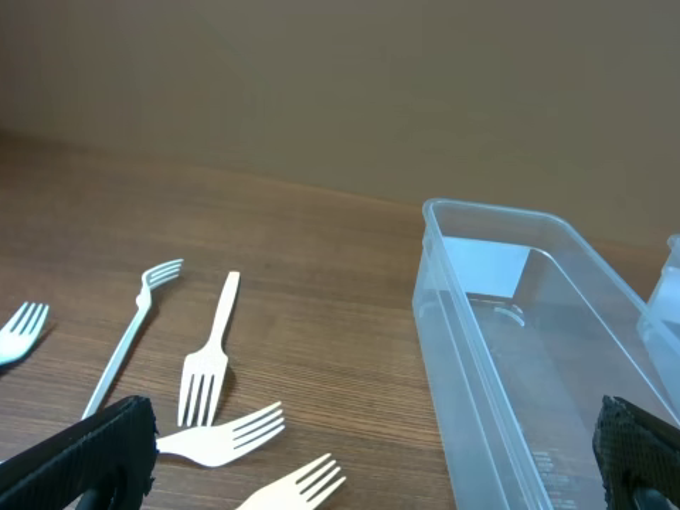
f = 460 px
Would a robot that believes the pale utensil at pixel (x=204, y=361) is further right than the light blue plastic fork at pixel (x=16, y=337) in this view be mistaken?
no
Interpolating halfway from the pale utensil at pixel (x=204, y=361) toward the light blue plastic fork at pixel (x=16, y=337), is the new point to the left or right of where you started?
left
